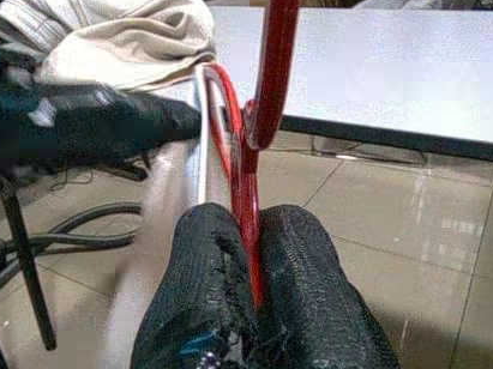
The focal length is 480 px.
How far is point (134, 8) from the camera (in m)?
0.76
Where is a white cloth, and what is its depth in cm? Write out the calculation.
Position in the image: (124, 37)
Edge pixels: (20, 43), (212, 31)
Apparent size = sqrt((212 - 20)^2 + (43 - 31)^2) = 192 px
Real size: about 31.7 cm
Distance from the camera = focal length * real size / apparent size = 480 * 31.7 / 192 = 79.2 cm
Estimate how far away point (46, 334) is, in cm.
115.1
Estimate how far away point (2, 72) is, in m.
0.19
